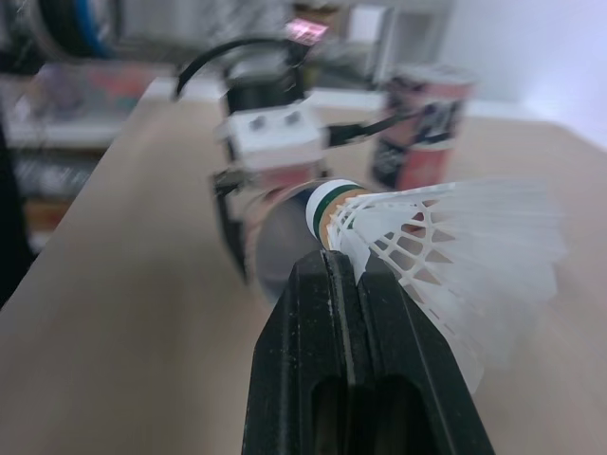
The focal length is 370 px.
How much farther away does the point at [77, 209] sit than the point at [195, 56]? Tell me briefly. Roughly 95 millimetres.
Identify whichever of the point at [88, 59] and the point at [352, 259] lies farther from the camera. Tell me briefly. Looks like the point at [88, 59].
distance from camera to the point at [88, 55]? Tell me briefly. Maybe 260 millimetres.
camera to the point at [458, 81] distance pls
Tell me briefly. Around 286 millimetres.
